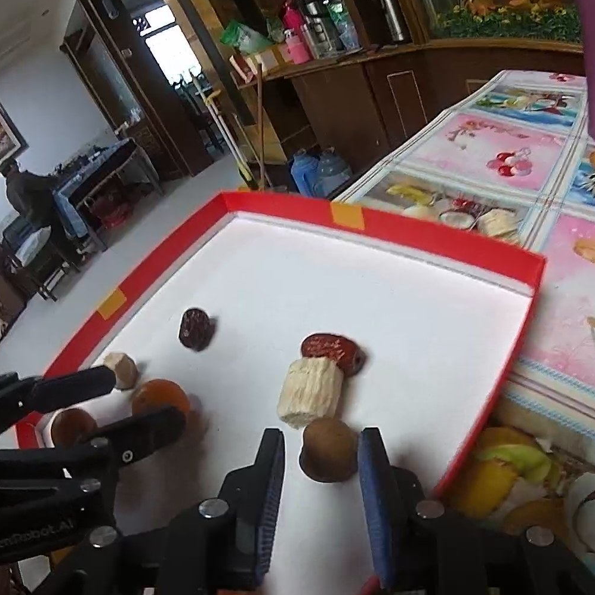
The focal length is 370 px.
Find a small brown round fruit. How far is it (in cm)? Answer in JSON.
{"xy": [329, 450], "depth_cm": 13.4}
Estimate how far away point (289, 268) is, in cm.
23.6
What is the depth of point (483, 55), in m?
0.83
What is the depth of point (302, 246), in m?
0.25
